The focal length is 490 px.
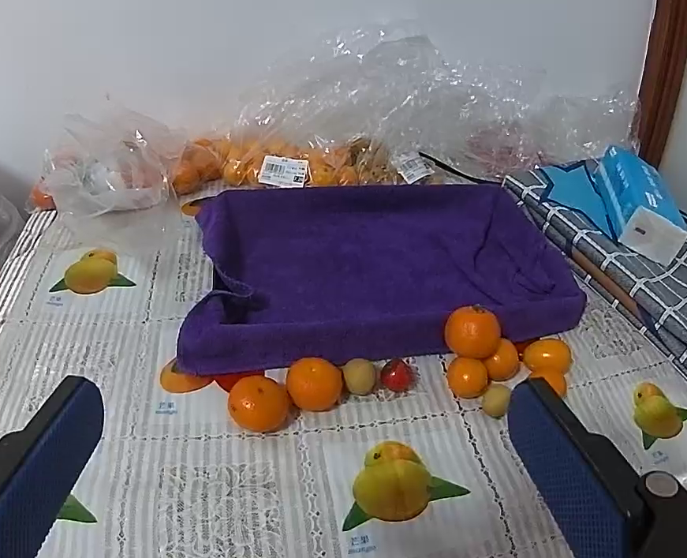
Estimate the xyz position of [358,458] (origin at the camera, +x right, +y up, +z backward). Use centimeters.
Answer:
(1.2, -12.3, -31.7)

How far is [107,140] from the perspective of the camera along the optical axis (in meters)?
0.41

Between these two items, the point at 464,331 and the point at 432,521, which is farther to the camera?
the point at 464,331

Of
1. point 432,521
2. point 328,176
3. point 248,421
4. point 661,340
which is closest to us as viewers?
point 432,521

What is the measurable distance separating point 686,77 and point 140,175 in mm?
844

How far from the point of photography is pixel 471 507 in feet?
0.95

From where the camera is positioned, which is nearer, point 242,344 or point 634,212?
point 242,344

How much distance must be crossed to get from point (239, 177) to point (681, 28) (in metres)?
0.75

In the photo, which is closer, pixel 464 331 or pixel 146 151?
pixel 464 331

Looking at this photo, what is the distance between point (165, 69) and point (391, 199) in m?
0.34

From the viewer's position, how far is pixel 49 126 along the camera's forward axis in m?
0.57

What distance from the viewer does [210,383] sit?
1.168 ft

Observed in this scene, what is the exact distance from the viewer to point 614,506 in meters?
0.07

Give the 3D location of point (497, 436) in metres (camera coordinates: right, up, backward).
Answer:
(0.116, -0.118, -0.337)

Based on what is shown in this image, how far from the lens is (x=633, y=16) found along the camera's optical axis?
2.009ft

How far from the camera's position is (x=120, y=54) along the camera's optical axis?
535 millimetres

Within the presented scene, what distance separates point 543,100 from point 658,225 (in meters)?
0.30

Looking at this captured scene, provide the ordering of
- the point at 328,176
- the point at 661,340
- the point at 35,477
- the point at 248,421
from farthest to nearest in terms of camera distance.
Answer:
the point at 328,176, the point at 661,340, the point at 248,421, the point at 35,477

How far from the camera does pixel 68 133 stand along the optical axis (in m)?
0.40

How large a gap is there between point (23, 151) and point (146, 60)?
0.24m

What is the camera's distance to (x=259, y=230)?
0.50 m

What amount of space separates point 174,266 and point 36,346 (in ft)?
0.52

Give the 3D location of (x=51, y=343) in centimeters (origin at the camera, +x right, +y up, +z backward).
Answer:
(-25.1, -6.1, -36.4)
